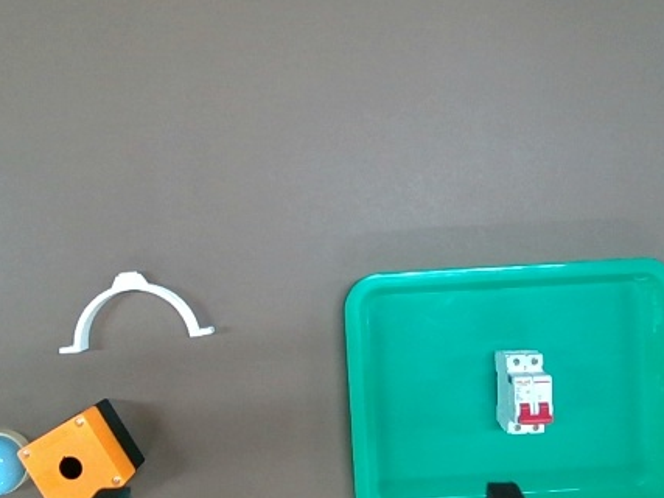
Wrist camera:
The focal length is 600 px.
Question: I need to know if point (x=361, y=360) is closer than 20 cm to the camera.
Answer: No

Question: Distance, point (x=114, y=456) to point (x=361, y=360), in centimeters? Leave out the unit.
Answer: 24.9

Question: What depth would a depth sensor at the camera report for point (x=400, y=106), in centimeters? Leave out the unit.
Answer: 61.3

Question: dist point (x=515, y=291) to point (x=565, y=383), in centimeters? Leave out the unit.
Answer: 10.9

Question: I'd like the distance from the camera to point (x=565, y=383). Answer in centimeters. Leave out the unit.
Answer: 61.0

